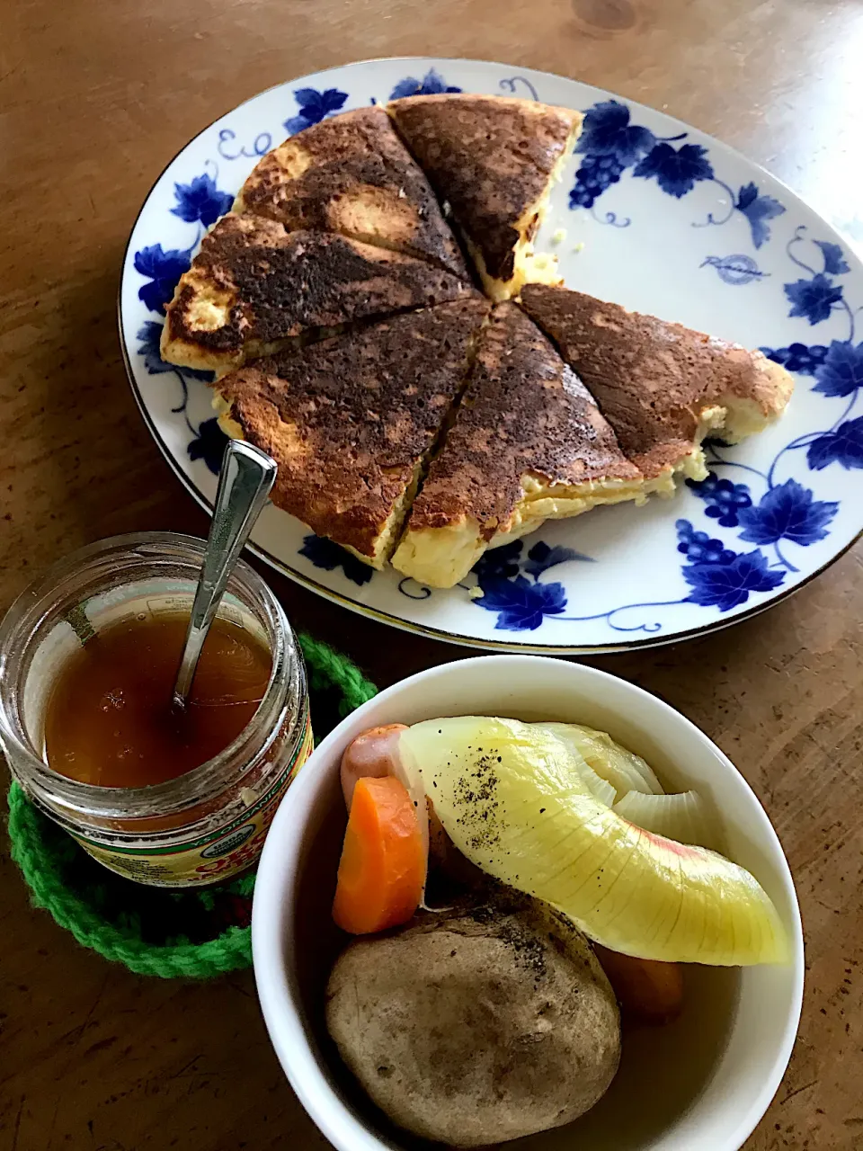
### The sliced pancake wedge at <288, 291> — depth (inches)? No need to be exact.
I'd estimate 21 in.

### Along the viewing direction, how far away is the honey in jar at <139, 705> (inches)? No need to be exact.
Roughly 15 in from the viewpoint.

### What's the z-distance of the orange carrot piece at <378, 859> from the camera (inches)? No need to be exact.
The orange carrot piece at <378, 859> sits about 13 in away.

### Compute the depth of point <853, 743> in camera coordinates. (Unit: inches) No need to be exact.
Roughly 18 in.

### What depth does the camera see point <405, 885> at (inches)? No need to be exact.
I'd estimate 13 in.

